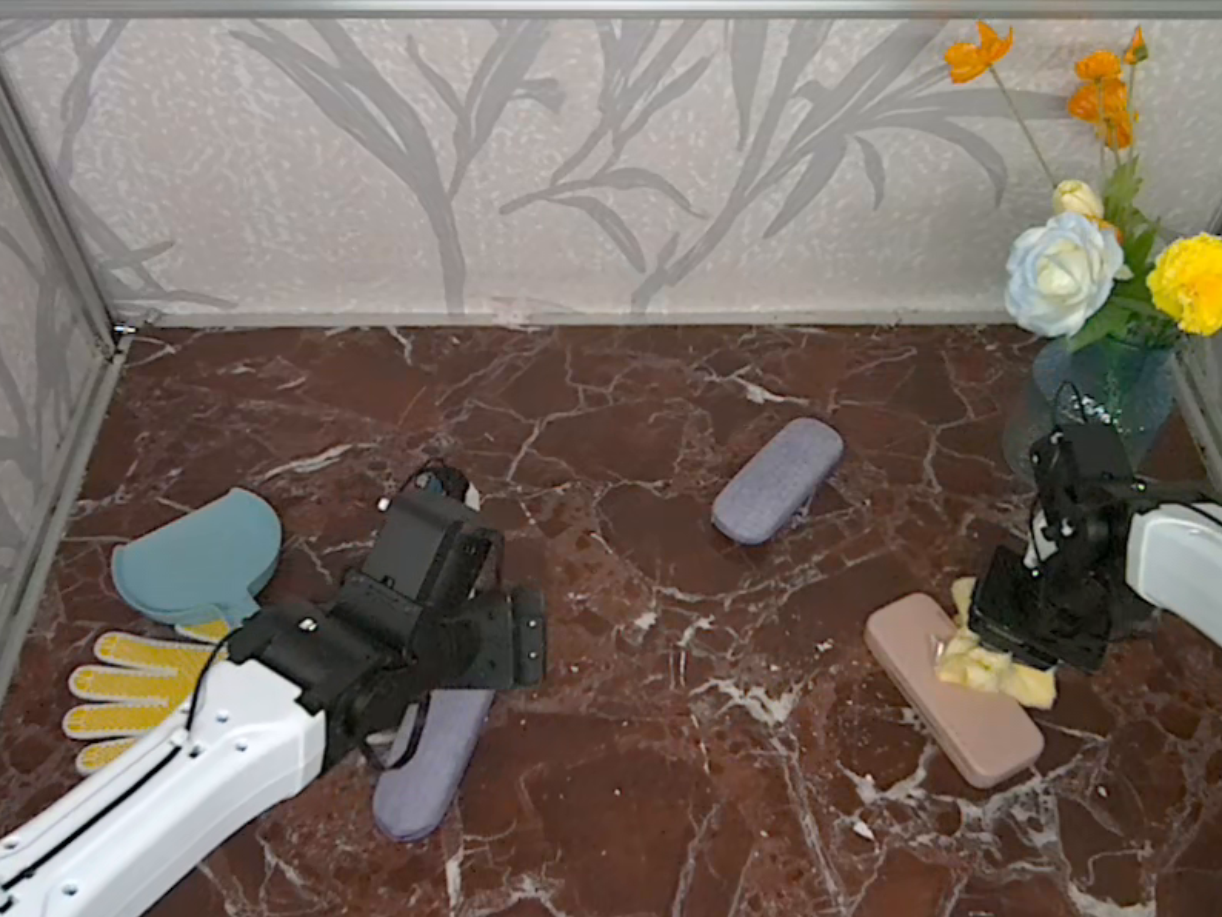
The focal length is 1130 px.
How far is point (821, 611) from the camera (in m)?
1.014
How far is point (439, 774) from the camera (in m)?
0.877
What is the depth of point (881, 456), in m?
1.132
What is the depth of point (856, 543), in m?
1.059
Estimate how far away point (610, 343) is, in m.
1.222
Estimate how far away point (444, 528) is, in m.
0.626
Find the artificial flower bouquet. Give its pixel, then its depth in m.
(1176, 290), 0.841 m
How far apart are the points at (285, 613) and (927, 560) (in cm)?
64.6
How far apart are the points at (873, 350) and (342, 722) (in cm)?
80.7
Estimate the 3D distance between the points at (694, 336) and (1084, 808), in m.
0.590
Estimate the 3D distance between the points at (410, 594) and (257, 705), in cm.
10.8
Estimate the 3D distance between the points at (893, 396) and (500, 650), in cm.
59.8
